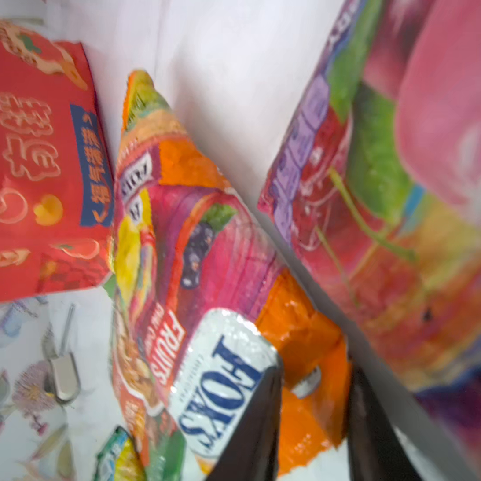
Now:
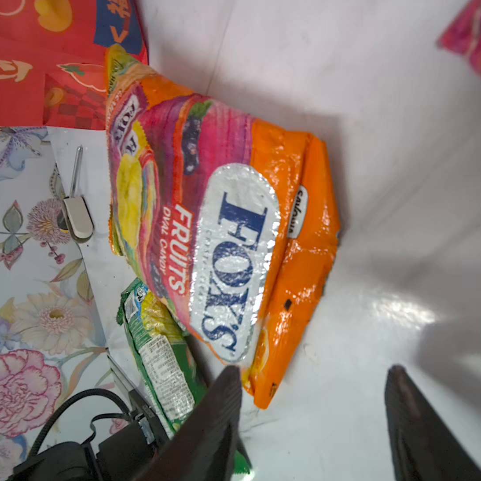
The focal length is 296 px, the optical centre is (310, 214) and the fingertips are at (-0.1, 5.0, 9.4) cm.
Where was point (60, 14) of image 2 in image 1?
[53, 212]
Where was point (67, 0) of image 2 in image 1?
[59, 202]
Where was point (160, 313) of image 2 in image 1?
[135, 470]
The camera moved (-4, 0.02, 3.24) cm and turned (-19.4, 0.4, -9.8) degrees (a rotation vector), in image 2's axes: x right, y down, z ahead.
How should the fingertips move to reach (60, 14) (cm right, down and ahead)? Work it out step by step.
Match in image 1: (53, 212)
Lens distortion: small, but non-square pixels can throw off triangulation
Depth by eye ≈ 15.7 cm
Right of the camera ≈ -13.3 cm
Down from the camera ≈ -9.9 cm
From the fingertips = (right, down, depth) − fingertips = (-13.3, -9.9, 15.7) − (-0.1, 5.0, 9.4) = (-13.2, -14.9, 6.3) cm
Between the fingers? no
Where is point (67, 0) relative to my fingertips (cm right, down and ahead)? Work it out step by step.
Match in image 1: (59, 202)
Lens distortion: small, but non-square pixels can throw off triangulation
Depth by eye ≈ 15.6 cm
Right of the camera ≈ -12.8 cm
Down from the camera ≈ -10.6 cm
From the fingertips = (right, down, depth) − fingertips = (-12.8, -10.6, 15.6) − (-0.1, 5.0, 9.4) = (-12.7, -15.6, 6.2) cm
Between the fingers? no
